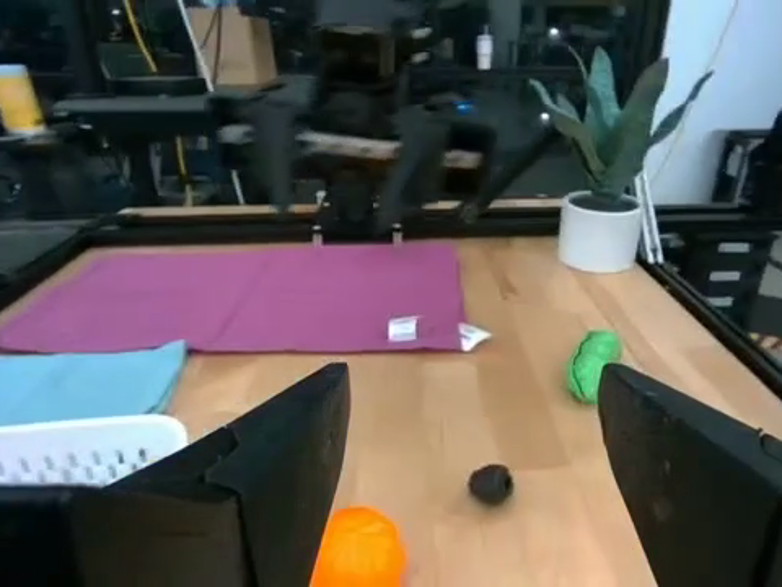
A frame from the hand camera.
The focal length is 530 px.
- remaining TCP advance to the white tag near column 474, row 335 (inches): 14
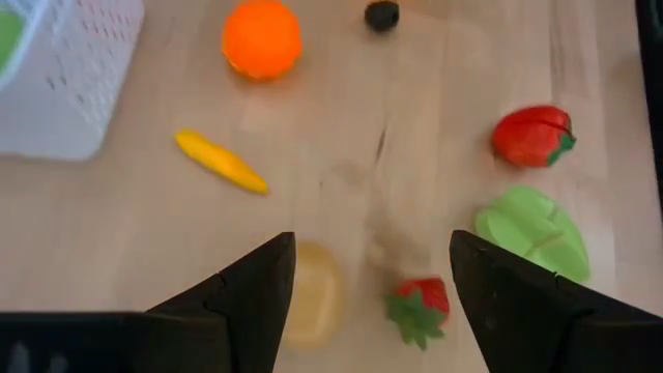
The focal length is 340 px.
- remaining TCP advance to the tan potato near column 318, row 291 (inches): 2
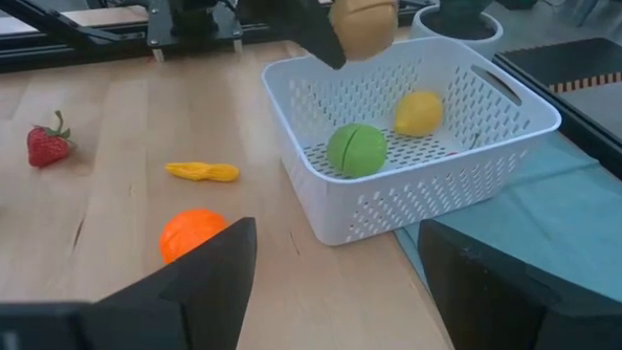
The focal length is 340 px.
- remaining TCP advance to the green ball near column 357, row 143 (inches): 7
